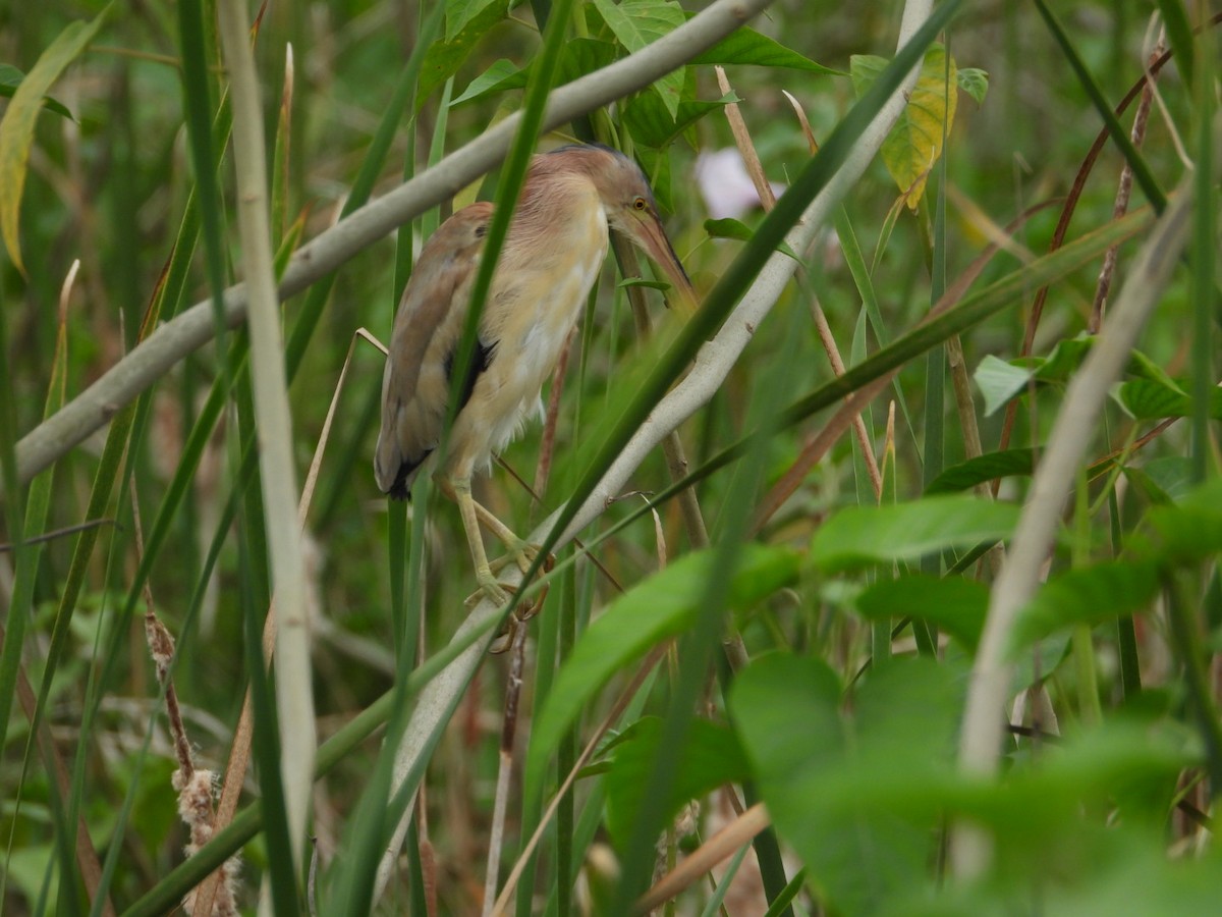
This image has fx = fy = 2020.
Operator: I'd like the distance from the camera to the point at (915, 702). Answer in centimeters. Tell me briefly.
Robot: 53.4 cm.
Operator: Quick one: the bird nearer the lens than the point at (43, 445)?
Robot: no
Operator: Relative to the camera, is the point at (629, 769) nearer than the point at (550, 161)?
Robot: yes
